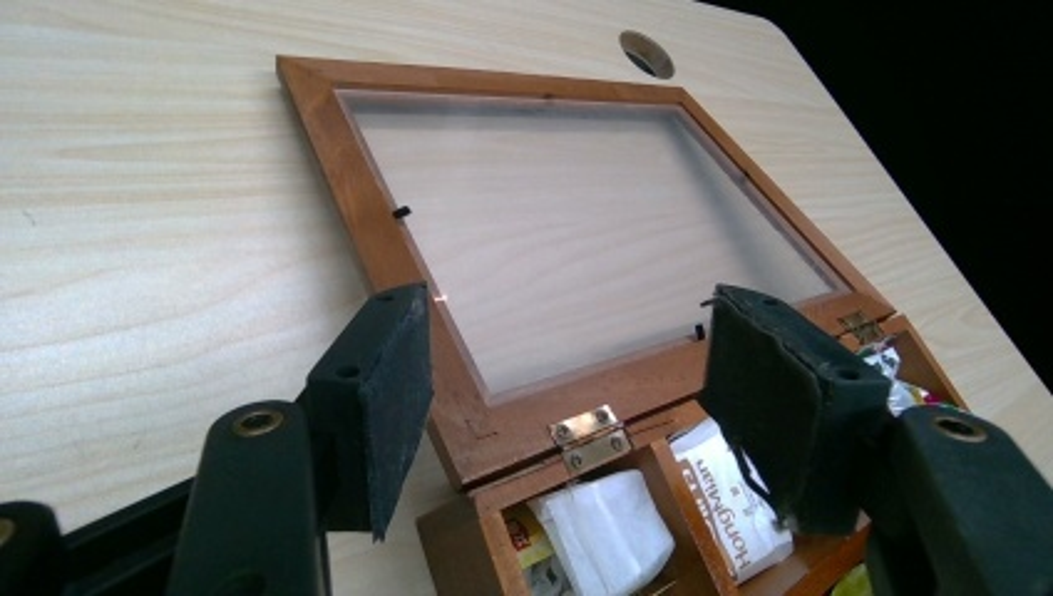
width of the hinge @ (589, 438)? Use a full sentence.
The width of the hinge @ (589, 438) is 1.5 cm.
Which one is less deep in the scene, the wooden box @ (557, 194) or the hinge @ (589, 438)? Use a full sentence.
Between the wooden box @ (557, 194) and the hinge @ (589, 438), the one closer to the camera is the hinge.
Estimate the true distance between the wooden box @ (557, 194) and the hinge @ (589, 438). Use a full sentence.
The wooden box @ (557, 194) and the hinge @ (589, 438) are 15.4 cm apart.
